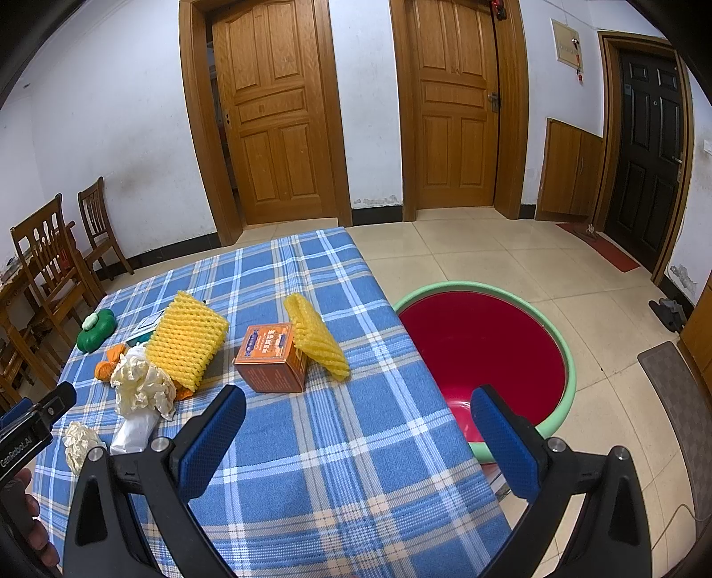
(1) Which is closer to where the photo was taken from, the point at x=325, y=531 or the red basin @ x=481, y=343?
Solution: the point at x=325, y=531
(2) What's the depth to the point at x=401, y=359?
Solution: about 9.7in
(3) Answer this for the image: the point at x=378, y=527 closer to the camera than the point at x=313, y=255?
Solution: yep
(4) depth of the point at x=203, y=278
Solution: about 16.1in
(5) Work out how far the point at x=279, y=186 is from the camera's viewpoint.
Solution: about 73.5in
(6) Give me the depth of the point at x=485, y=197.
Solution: about 78.8in
